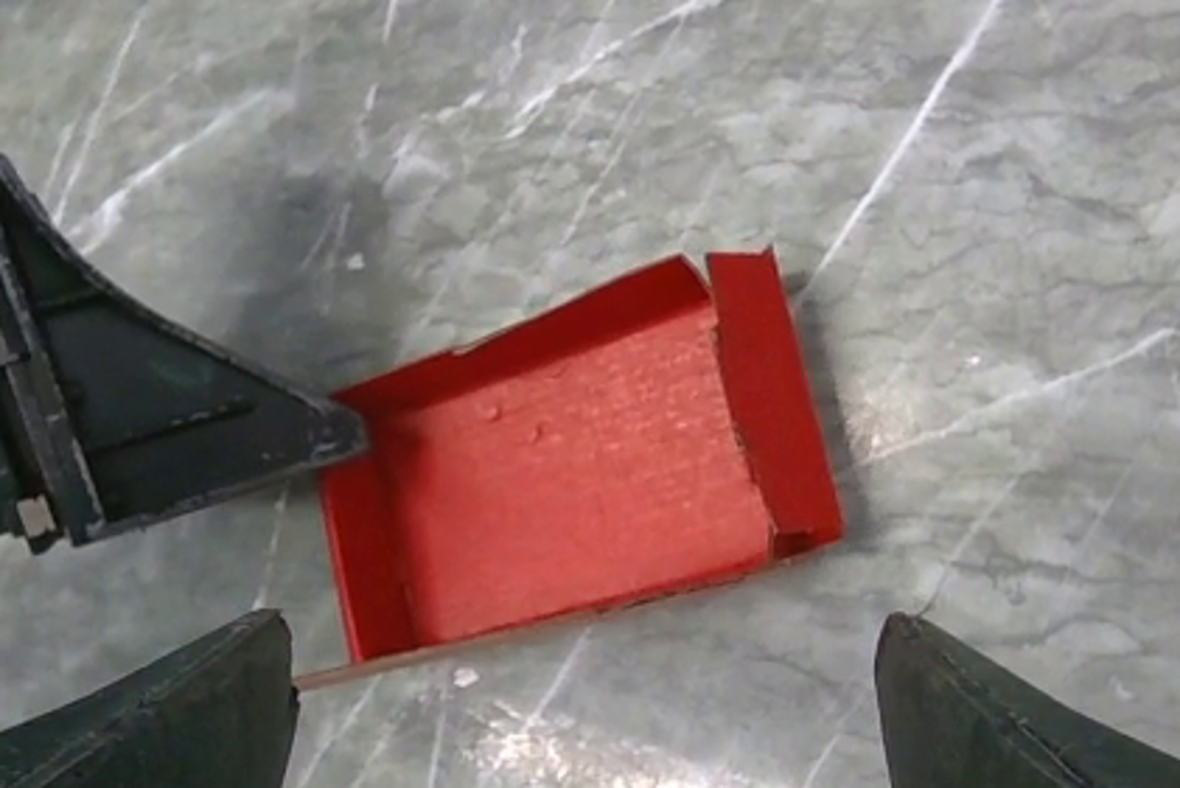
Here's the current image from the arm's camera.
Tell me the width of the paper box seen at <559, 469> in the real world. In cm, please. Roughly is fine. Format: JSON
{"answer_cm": 8}
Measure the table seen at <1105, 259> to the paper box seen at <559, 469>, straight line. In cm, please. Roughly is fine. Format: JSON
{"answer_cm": 16}
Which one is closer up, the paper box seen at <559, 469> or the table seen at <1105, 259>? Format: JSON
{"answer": "table"}
